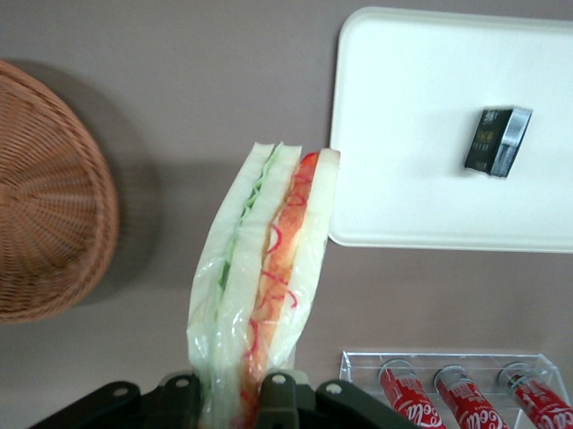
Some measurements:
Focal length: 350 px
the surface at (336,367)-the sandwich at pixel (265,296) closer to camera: the sandwich at pixel (265,296)
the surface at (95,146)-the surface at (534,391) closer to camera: the surface at (95,146)
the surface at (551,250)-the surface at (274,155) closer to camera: the surface at (274,155)
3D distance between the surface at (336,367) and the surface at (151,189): 35.8 centimeters
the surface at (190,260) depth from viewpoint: 44.7 centimeters
